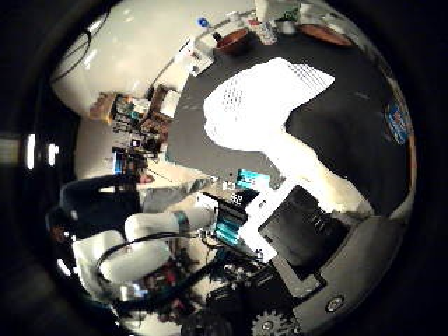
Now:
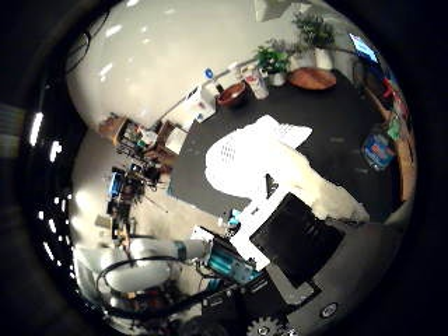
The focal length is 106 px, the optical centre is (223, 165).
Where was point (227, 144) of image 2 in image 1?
[230, 88]
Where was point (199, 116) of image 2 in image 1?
[194, 69]
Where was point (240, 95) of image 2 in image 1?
[242, 39]
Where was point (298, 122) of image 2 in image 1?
[317, 67]
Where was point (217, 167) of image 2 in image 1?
[219, 118]
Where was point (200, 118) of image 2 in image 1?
[196, 71]
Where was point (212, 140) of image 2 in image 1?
[211, 88]
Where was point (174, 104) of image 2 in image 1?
[165, 65]
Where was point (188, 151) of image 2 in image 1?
[183, 109]
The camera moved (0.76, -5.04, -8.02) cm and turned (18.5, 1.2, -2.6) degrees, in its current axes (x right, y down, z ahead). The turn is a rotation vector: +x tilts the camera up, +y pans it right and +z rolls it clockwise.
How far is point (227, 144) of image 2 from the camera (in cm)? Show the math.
Same point in image 1: (230, 88)
Lens distortion: too large to triangulate
Estimated depth ≈ 41.6 cm
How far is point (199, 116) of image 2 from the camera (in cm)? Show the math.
Same point in image 1: (194, 69)
Lens distortion: too large to triangulate
Estimated depth ≈ 71.9 cm
